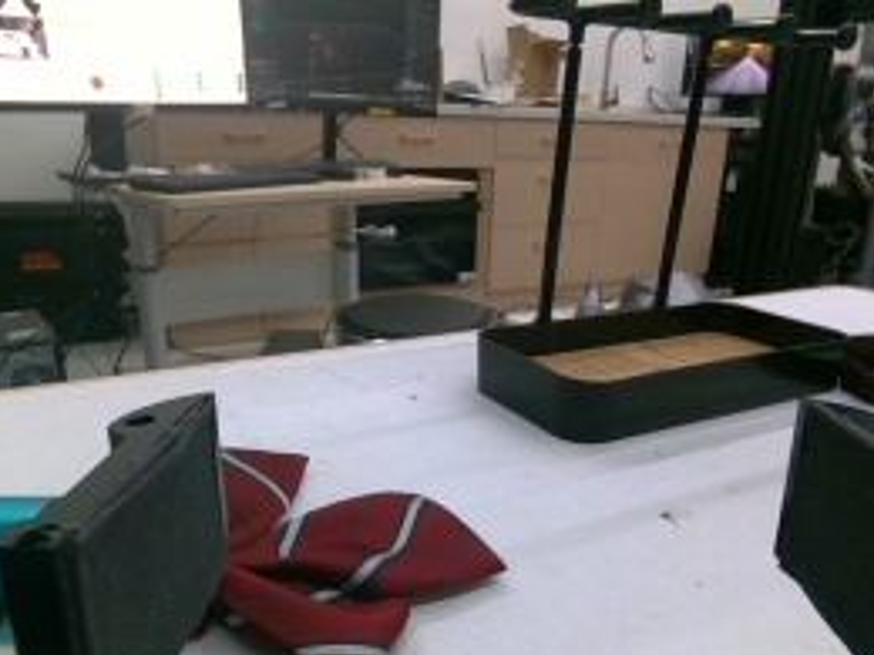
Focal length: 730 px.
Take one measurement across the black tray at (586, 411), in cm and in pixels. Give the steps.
Real span ≈ 19.8 cm
Edges: (486, 392), (846, 348)
Span in the image = √((846 - 486)² + (392 - 348)²) = 363 px
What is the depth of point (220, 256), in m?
2.44
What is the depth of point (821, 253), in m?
3.36
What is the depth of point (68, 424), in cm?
34.2
